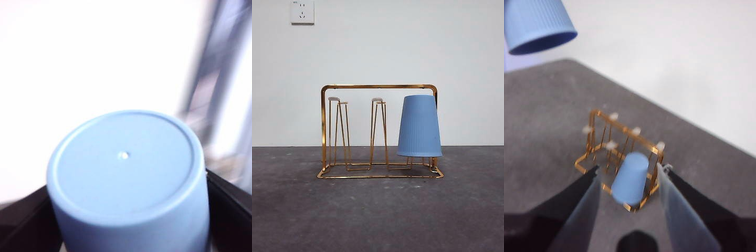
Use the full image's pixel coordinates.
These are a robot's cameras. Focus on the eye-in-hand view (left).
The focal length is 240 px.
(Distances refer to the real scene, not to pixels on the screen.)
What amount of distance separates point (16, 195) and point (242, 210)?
901mm

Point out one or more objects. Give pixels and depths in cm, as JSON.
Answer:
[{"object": "blue cup", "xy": [125, 179], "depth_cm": 8.3}]

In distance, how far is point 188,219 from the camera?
80mm

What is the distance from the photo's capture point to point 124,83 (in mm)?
999

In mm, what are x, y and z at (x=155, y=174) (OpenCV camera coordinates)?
(10, 17, 83)

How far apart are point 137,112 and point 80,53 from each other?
76.3cm

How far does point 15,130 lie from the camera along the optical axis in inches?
29.94

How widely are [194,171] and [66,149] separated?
0.049 m

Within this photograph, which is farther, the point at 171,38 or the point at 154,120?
the point at 171,38

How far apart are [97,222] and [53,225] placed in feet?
0.125

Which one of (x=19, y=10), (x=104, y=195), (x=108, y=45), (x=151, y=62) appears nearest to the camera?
(x=104, y=195)

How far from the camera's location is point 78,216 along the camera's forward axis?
0.076 meters

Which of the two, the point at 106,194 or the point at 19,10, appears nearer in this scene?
the point at 106,194

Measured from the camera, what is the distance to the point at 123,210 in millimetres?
75

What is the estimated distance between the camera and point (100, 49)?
0.860 m

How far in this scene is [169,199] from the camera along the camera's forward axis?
0.249 ft

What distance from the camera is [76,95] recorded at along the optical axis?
861 millimetres

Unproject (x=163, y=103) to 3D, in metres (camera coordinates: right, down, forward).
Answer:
(0.199, -0.117, 1.239)
